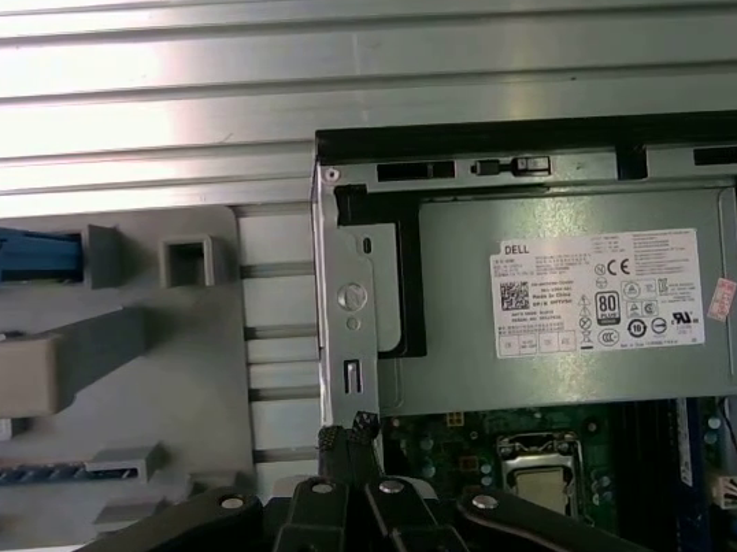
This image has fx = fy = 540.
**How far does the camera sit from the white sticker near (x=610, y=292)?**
19.5 centimetres

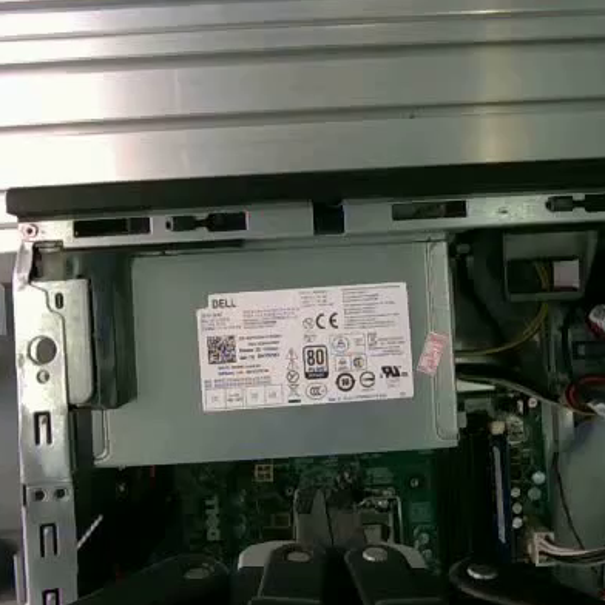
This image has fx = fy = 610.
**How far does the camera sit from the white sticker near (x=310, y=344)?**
22.3 centimetres

